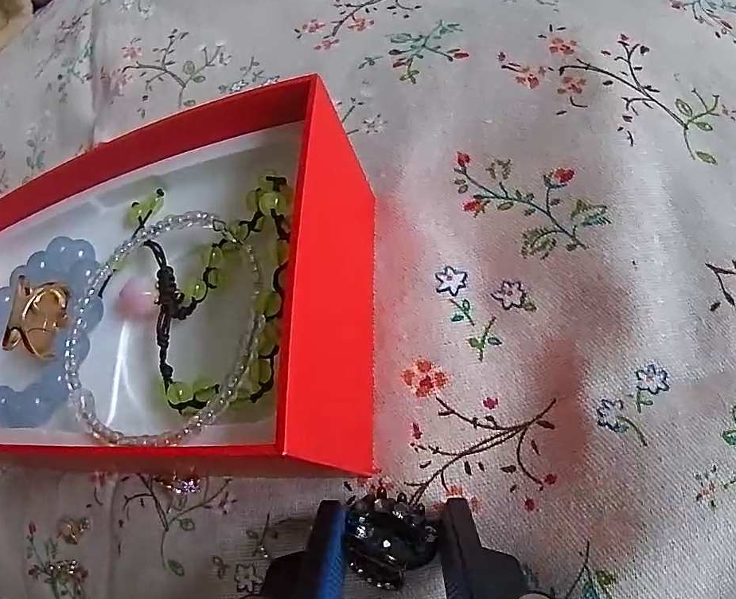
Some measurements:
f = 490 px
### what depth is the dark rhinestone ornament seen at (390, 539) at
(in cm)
11.0 centimetres

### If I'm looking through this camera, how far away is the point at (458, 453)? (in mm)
123 millimetres

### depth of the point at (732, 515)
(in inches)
3.4 inches

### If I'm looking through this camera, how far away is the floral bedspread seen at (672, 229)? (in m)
0.126 metres

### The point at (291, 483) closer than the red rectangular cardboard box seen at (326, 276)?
no

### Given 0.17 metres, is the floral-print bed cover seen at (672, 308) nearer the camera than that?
yes

